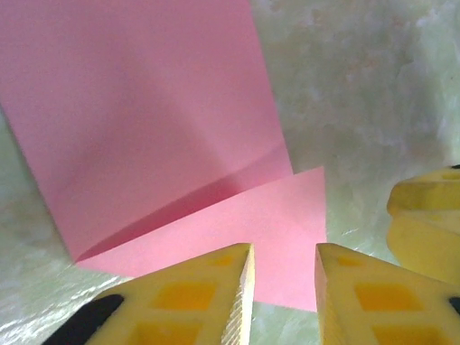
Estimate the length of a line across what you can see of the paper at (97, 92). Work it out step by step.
True size ≈ 10.0 cm
Opposite edges: (7, 116), (259, 52)
Apparent size = √((259 − 7)² + (116 − 52)²) = 260 px
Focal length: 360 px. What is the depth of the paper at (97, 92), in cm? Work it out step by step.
Depth = focal length × true size ÷ apparent size = 360 × 10.0 ÷ 260 = 13.8 cm
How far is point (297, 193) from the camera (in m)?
0.18
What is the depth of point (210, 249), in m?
0.15
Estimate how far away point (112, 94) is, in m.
0.12
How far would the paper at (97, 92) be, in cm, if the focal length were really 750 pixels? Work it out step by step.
Depth = focal length × true size ÷ apparent size = 750 × 10.0 ÷ 260 = 28.8 cm
